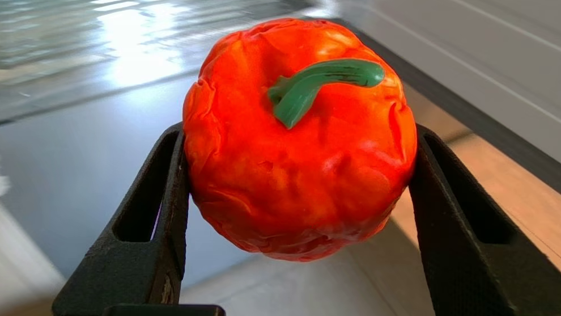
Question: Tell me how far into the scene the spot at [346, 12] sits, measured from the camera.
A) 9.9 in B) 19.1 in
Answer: B

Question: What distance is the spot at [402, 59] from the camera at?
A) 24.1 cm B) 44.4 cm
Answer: B

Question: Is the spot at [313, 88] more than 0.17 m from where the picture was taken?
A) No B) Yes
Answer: A

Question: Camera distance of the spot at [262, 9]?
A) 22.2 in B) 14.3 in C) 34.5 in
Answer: A

